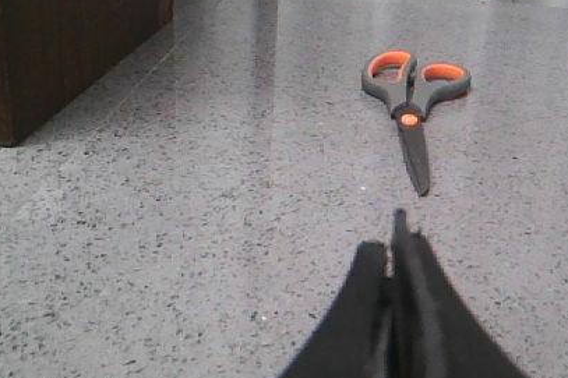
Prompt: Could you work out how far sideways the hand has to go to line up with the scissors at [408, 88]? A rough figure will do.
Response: right 1 cm

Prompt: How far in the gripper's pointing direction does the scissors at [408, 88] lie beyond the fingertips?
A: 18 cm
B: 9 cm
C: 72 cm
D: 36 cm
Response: D

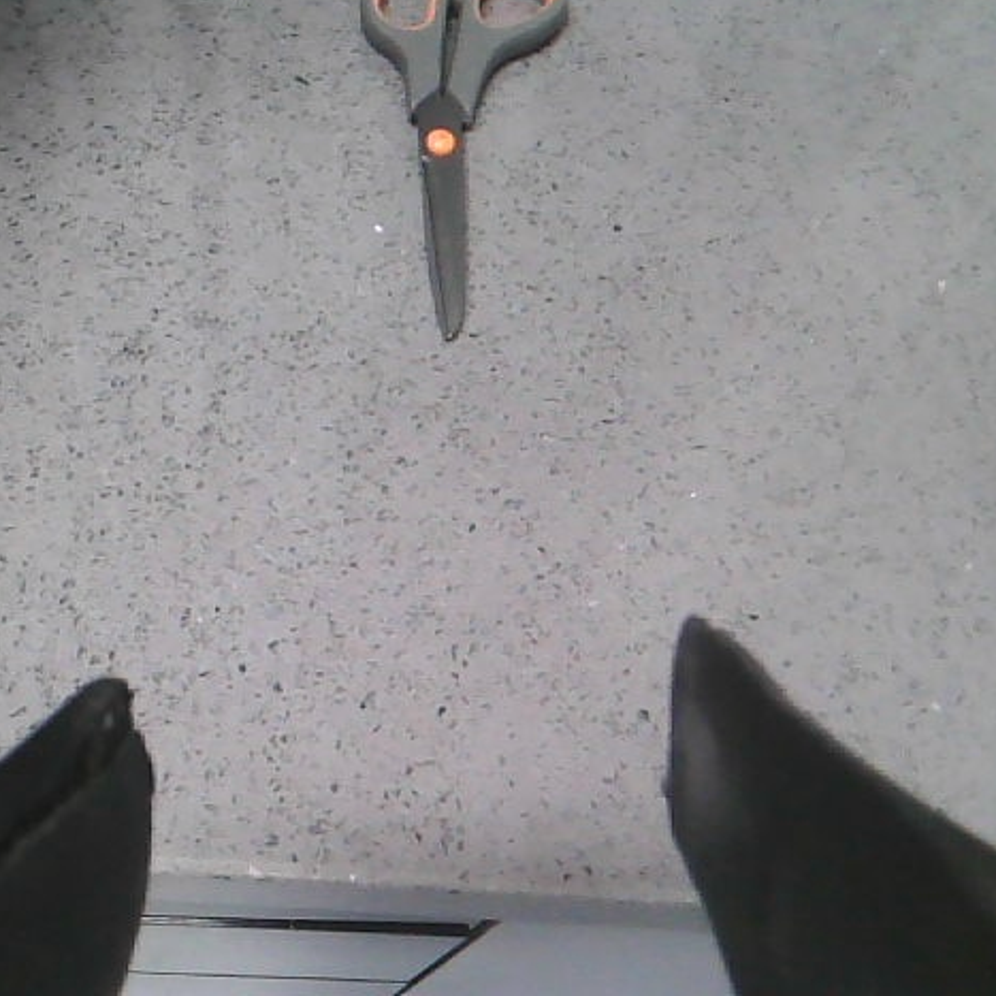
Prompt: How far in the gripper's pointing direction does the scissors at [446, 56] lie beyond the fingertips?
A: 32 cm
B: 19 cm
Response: A

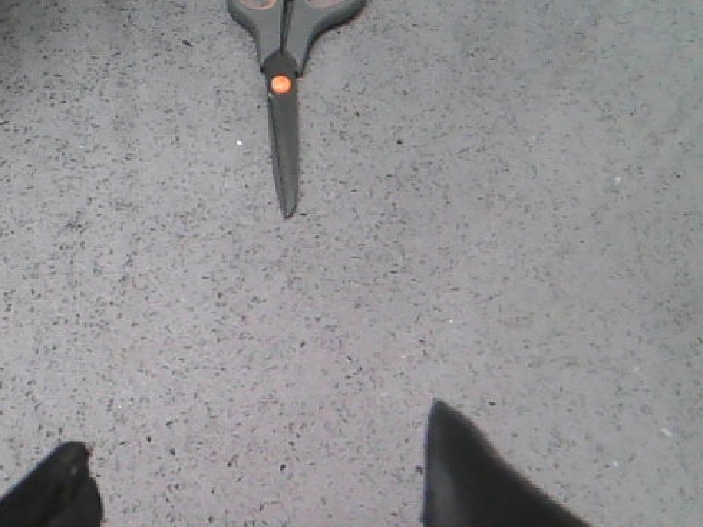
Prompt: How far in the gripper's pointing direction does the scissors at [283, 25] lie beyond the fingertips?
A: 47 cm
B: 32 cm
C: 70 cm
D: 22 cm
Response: B

